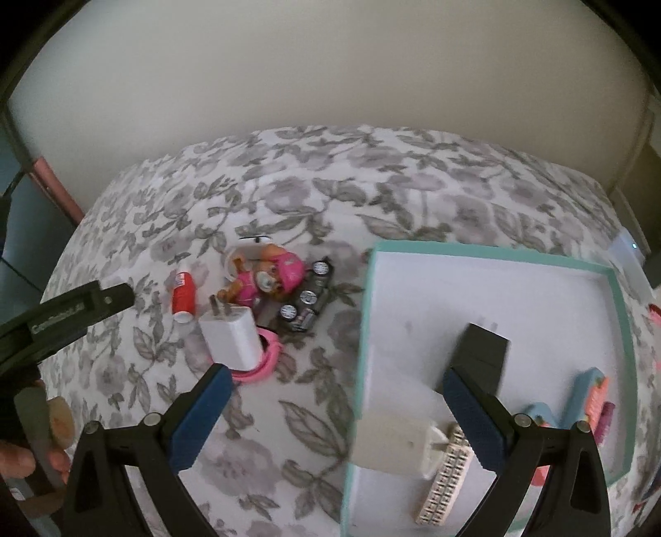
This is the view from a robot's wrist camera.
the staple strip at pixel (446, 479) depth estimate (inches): 4.8
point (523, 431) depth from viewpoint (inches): 2.1
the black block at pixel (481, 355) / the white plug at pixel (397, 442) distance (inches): 3.2
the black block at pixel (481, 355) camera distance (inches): 5.8
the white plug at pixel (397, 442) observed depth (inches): 4.6
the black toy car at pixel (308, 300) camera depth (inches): 7.5
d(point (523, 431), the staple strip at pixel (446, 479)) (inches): 4.2
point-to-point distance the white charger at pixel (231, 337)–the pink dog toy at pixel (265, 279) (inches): 2.0
